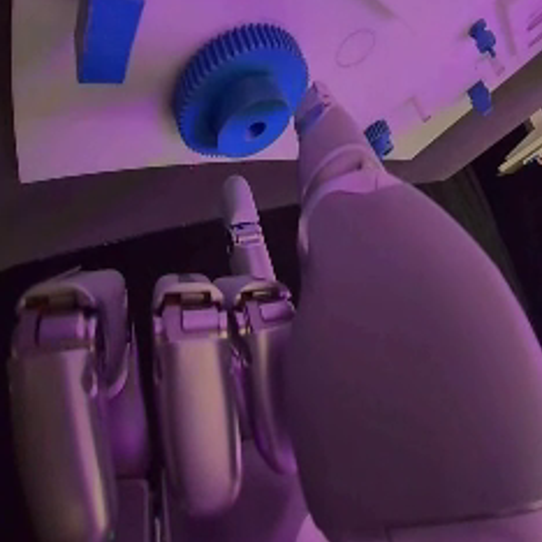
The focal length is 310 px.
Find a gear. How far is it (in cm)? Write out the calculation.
Position in the image: (246, 91)
Opposite edges: (187, 145), (293, 38)
Apparent size = sqrt((293 - 187)**2 + (145 - 38)**2) = 151 px
Actual size ~ 5.4 cm
Distance from the camera = focal length * actual size / apparent size = 310 * 5.4 / 151 = 11.1 cm
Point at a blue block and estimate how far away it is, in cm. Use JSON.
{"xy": [107, 5], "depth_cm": 4.9}
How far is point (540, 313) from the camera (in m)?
2.346
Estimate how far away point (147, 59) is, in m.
0.091
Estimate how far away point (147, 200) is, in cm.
16.6
